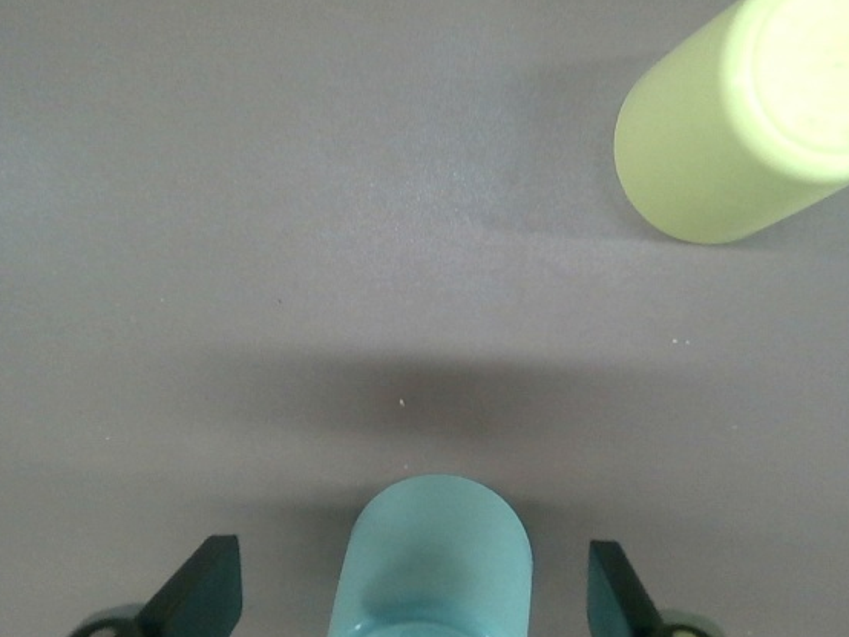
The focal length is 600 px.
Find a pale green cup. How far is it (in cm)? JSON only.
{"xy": [811, 83], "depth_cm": 14.7}
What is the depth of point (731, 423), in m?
0.235
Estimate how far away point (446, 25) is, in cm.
22.6
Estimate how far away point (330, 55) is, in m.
0.228
